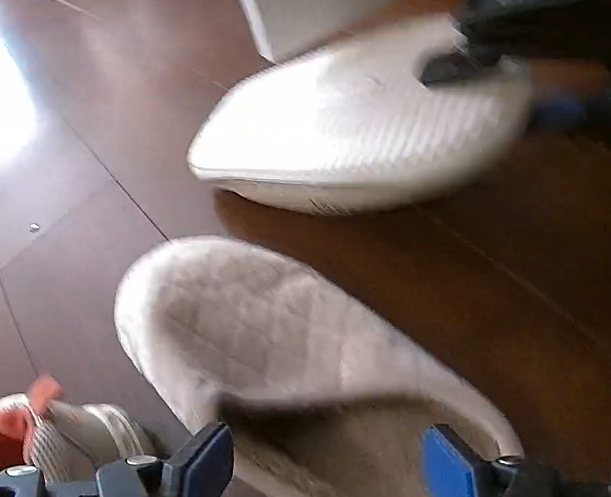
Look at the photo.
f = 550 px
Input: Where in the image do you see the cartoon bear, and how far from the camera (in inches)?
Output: I don't see any cartoon bear in this image.
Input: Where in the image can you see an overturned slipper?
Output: (351, 136)
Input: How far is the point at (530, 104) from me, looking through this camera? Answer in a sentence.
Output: Looking through the camera, the point at (530, 104) is about 10.0 inches away.
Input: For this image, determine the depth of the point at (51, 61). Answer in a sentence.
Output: The photo places the point at (51, 61) at a depth of 30.3 inches.
